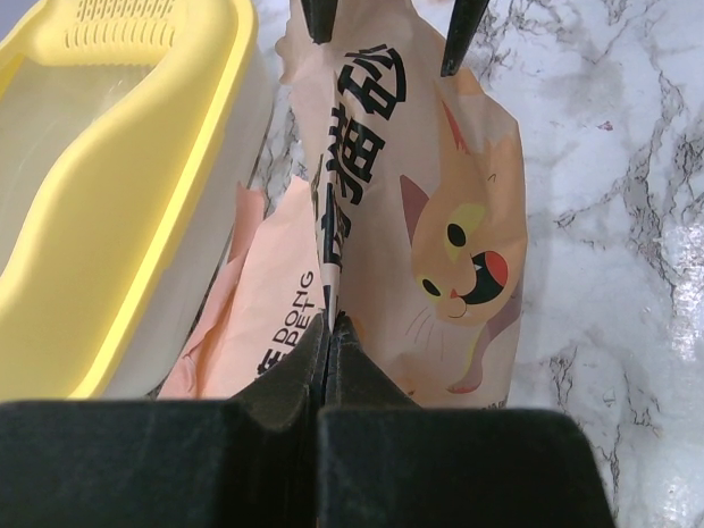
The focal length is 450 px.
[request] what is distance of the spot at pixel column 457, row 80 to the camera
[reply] Its depth is about 18.8 centimeters.
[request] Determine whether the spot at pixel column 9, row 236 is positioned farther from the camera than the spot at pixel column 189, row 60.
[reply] yes
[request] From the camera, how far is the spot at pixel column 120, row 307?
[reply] Maybe 27.6 centimeters.
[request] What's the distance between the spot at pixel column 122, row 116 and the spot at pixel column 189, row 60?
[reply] Somewhere around 6.3 centimeters.
